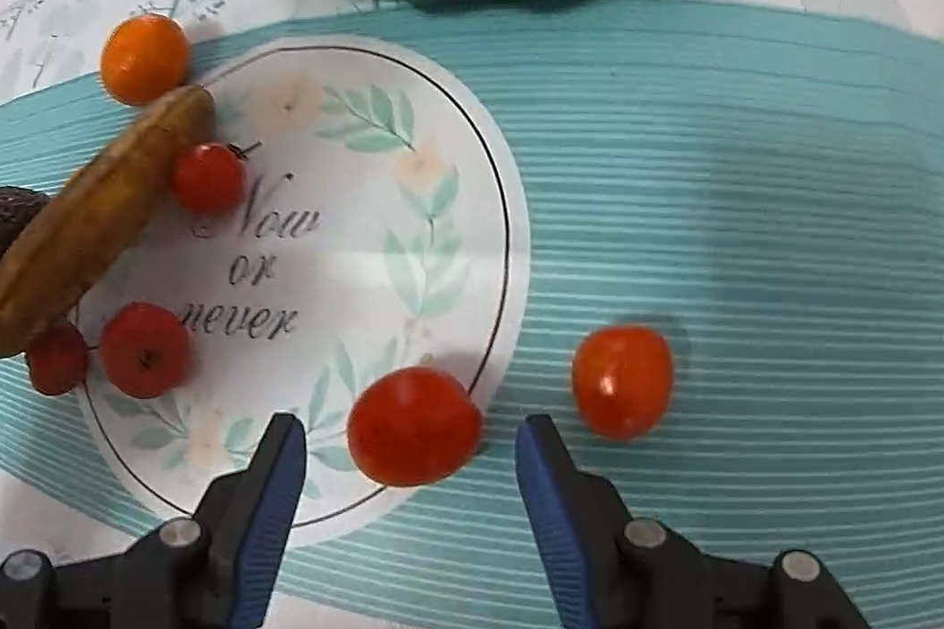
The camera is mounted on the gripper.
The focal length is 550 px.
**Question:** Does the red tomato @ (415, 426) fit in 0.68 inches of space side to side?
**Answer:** Nope

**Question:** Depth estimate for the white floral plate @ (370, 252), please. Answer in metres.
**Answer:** 0.184 metres

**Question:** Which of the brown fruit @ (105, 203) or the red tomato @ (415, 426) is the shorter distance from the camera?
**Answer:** The red tomato

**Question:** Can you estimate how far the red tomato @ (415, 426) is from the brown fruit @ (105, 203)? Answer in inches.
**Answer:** 5.2 inches

